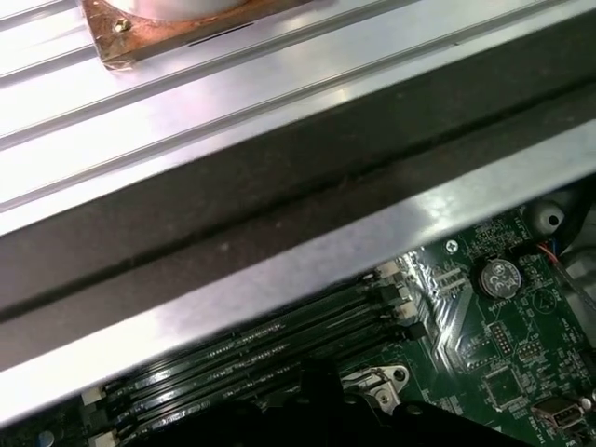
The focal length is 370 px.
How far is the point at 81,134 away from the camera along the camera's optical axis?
22.2 centimetres

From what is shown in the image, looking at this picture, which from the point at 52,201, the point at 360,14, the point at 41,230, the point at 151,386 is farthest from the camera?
the point at 360,14

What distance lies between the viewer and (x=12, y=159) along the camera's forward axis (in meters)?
0.219

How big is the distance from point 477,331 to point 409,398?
48 mm

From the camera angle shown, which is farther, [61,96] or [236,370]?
[61,96]

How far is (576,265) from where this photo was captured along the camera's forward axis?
0.209 meters

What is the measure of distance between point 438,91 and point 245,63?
21.5 cm

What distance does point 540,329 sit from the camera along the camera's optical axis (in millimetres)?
185

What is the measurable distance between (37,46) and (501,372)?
13.04 inches

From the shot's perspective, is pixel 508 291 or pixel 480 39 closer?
pixel 508 291

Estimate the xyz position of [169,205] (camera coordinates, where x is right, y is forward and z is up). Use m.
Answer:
(-0.014, 0.039, 0.002)

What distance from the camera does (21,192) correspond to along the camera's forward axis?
8.47 inches

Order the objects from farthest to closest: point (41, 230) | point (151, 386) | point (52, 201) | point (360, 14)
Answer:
point (360, 14)
point (52, 201)
point (151, 386)
point (41, 230)

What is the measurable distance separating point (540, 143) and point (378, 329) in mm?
150

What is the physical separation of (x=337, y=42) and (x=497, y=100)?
0.220m

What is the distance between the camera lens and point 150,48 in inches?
8.89

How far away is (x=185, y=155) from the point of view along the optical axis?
222mm

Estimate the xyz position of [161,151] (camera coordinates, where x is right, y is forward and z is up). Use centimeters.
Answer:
(-8.3, 22.1, 4.6)

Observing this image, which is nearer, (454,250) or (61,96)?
(454,250)

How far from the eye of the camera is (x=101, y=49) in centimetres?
22.3

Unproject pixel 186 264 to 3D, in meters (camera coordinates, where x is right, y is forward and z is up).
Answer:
(-0.012, 0.039, -0.004)

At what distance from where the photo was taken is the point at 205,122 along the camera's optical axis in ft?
0.738

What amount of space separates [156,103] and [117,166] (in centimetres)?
4.5
